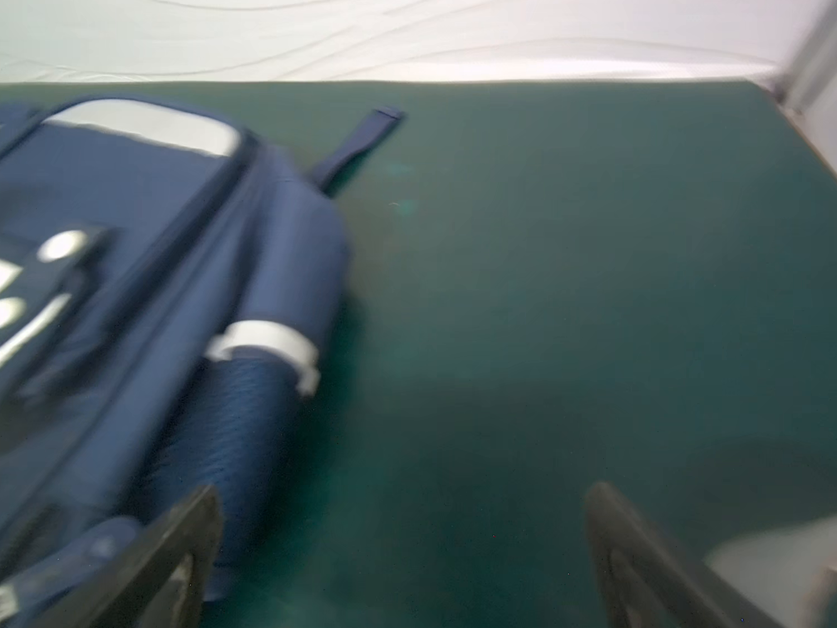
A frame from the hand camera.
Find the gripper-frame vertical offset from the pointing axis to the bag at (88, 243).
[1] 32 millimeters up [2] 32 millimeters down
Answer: 1
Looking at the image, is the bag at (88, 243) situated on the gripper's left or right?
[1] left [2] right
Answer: 1
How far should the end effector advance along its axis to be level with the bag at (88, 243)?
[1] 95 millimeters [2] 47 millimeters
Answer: 1
